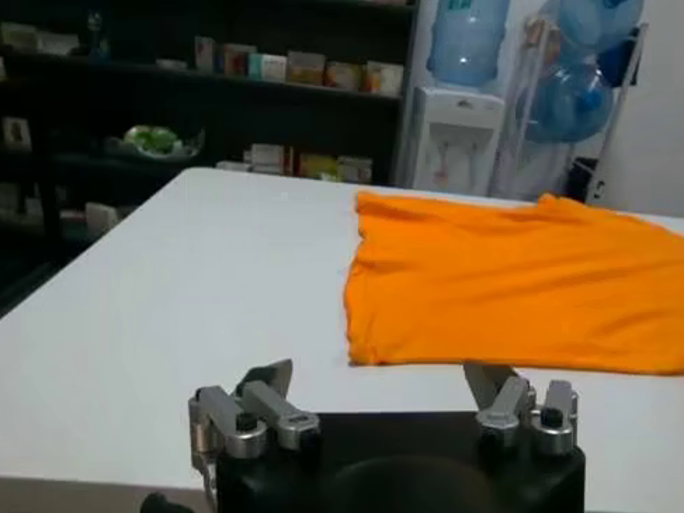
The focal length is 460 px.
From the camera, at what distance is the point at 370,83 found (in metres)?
1.786

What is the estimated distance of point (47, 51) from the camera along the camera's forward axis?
6.026ft

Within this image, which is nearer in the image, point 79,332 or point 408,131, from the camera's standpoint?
point 79,332

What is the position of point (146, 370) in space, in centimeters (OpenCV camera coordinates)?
(-13.9, 8.1, 33.3)

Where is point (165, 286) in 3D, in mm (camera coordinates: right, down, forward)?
(-165, 28, 439)

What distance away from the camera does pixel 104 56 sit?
70.69 inches

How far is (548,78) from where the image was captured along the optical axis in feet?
5.471

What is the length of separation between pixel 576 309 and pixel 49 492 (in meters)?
0.459

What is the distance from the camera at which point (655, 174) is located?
2065mm

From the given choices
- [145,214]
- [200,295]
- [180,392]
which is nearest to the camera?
[180,392]

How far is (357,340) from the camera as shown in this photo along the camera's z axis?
38.0 cm

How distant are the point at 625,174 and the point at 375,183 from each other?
1155 millimetres

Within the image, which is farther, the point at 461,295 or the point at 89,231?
the point at 89,231

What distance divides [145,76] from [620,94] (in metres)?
1.853

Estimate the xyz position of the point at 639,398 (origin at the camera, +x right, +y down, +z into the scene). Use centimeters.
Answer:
(23.2, 11.1, 34.9)

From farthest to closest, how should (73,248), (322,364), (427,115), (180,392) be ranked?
(73,248) → (427,115) → (322,364) → (180,392)

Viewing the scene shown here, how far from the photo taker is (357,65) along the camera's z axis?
1859 mm

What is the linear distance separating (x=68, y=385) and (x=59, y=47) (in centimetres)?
199.6

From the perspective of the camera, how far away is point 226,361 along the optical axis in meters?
0.350

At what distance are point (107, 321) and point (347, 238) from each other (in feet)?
0.961

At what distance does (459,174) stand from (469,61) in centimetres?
40.4

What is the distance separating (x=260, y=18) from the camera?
1.891 m
